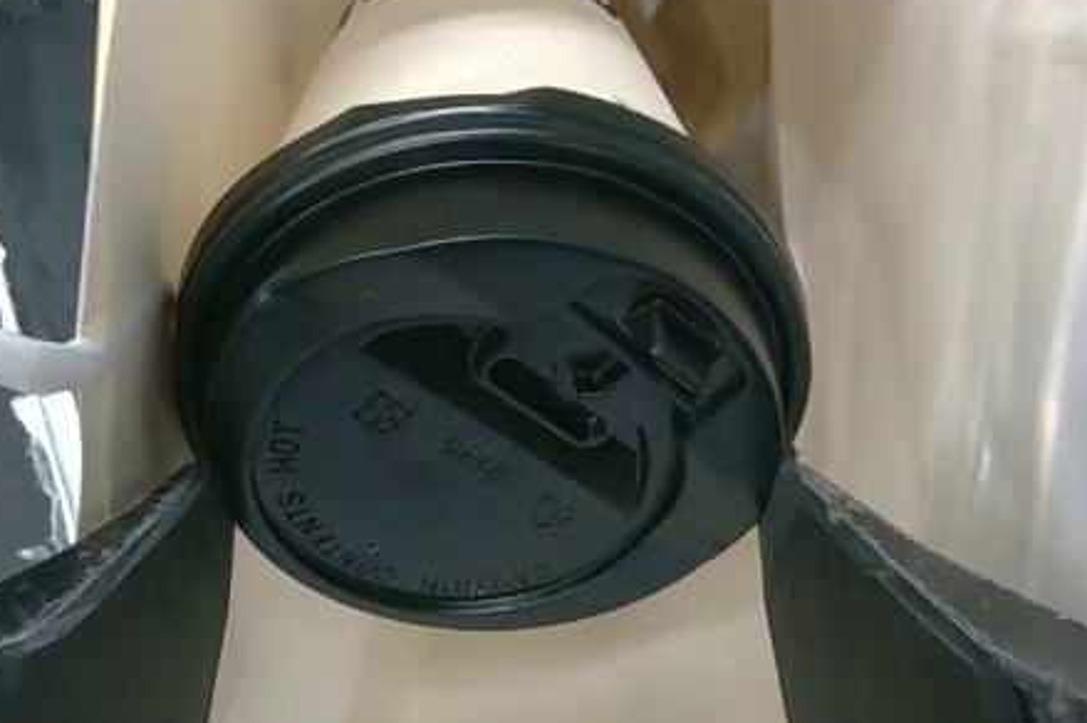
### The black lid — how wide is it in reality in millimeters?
80 millimeters

